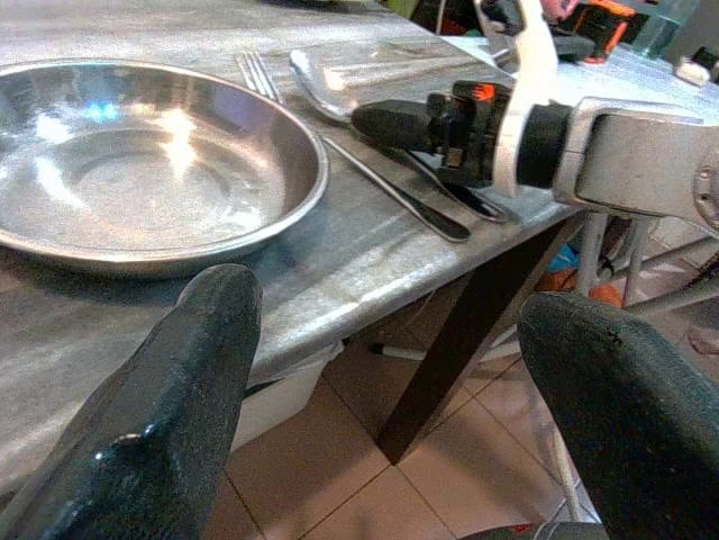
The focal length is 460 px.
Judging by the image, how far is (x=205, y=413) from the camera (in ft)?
0.222

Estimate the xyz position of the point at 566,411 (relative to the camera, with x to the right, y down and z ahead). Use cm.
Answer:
(3.8, 2.6, 8.4)

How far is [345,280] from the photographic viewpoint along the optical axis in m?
0.205

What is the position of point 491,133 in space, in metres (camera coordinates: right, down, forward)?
(0.072, -0.076, 0.257)

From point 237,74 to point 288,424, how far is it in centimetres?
72.3

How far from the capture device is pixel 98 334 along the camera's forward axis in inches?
6.11

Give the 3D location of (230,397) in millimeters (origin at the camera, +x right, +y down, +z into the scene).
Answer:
(-24, 23, 82)

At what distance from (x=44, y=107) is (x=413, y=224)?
18.6cm

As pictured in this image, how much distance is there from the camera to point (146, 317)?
16.5 cm

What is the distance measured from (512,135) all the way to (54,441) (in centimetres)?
23.7

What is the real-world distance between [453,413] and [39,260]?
96.4 centimetres

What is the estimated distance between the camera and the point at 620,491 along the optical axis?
0.069 metres

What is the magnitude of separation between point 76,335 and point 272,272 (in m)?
0.075

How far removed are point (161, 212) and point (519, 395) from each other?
3.459ft

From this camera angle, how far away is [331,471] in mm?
857

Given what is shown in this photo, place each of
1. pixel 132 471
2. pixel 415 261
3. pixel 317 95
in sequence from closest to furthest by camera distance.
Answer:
pixel 132 471, pixel 415 261, pixel 317 95

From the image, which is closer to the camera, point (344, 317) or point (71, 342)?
point (71, 342)

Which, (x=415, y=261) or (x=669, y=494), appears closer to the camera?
(x=669, y=494)

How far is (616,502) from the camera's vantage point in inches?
2.77

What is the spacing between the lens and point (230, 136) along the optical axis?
0.249 meters

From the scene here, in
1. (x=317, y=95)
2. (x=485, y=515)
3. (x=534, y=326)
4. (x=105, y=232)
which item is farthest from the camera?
(x=485, y=515)

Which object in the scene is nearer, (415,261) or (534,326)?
(534,326)

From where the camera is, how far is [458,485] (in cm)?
89.7
